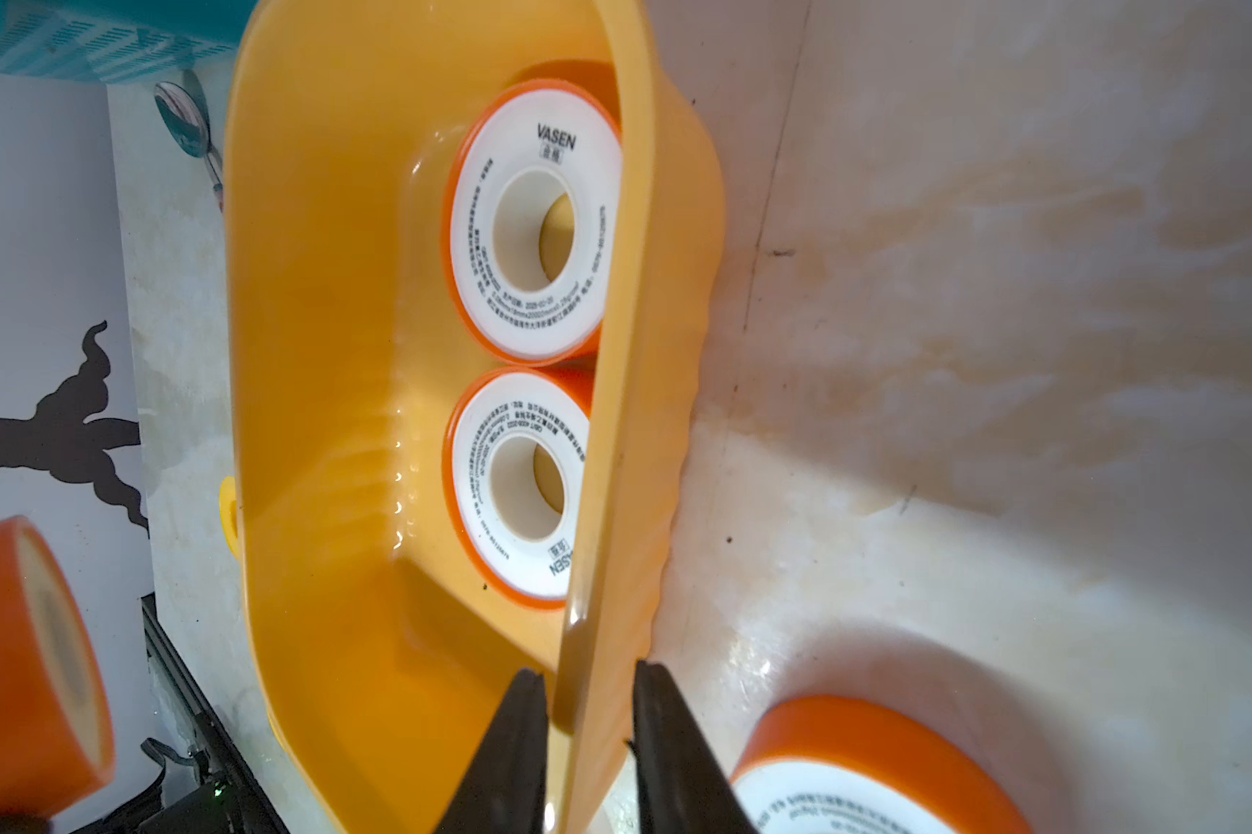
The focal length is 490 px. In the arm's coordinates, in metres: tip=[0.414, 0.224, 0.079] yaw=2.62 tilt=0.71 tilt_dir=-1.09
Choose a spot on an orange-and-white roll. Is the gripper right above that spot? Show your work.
Orange-and-white roll: at (521, 419)
Spot straight below the gripper: (599, 690)
Error right in the image ≈ -0.055 m
Error up in the image ≈ 0.045 m
Image right, in the arm's axes = (cos(yaw), sin(yaw)) = (cos(2.62), sin(2.62)) = (-0.867, 0.498)
Image up, in the arm's axes = (-sin(yaw), cos(yaw)) = (-0.498, -0.867)
Move = error right × image right + error up × image up = -0.055 × (-0.867, 0.498) + 0.045 × (-0.498, -0.867) = (0.025, -0.066) m
Goal = tip + move = (0.414, 0.224) + (0.025, -0.066) = (0.439, 0.158) m
Distance to move = √(0.025² + (-0.066)²) = 0.071 m
Lined up (within 0.02 m)? 0.071 ≥ 0.02, so no
